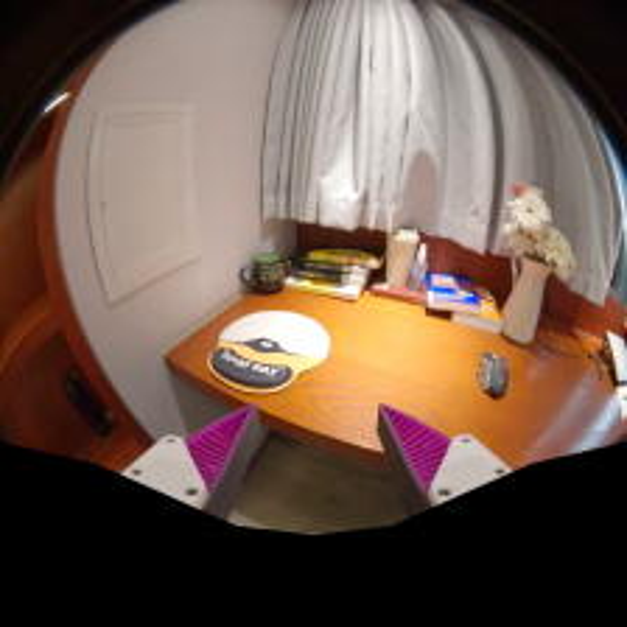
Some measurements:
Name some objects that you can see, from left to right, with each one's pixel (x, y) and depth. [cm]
1. mouse pad: [258, 354], 45.5 cm
2. dark green mug: [267, 270], 63.8 cm
3. beige tumbler: [401, 244], 61.0 cm
4. clear spray bottle: [418, 272], 60.9 cm
5. blue book: [449, 292], 58.4 cm
6. black computer mouse: [494, 376], 34.8 cm

